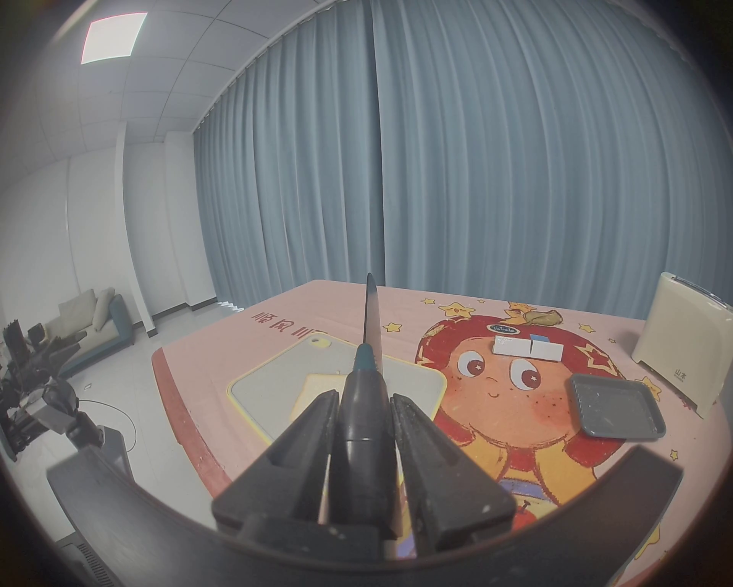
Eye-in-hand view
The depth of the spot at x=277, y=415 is 0.199m.
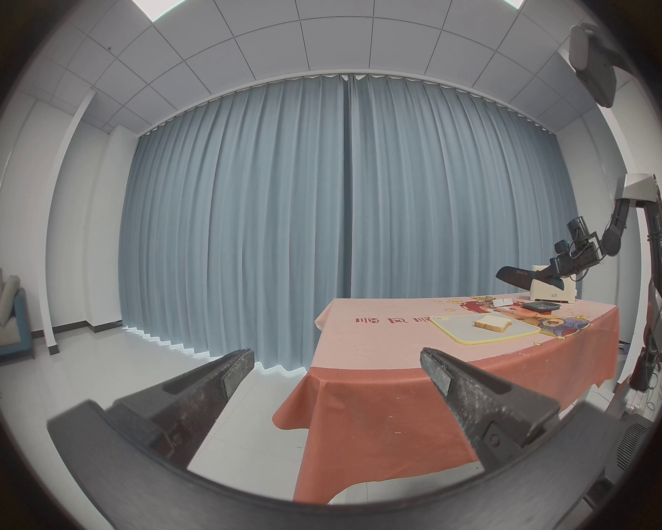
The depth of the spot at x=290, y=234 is 1.335m.
